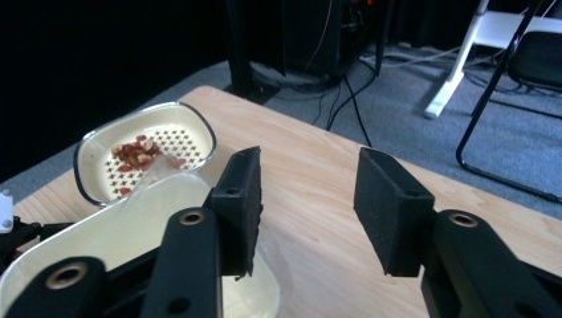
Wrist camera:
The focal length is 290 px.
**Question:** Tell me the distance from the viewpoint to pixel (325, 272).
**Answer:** 0.335 meters

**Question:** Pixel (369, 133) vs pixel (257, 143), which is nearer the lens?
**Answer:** pixel (257, 143)

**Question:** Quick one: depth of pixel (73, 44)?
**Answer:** 1.133 meters

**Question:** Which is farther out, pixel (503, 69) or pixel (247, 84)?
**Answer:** pixel (247, 84)

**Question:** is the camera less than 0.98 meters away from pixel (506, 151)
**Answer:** no

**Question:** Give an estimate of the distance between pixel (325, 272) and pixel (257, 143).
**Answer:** 0.245 meters

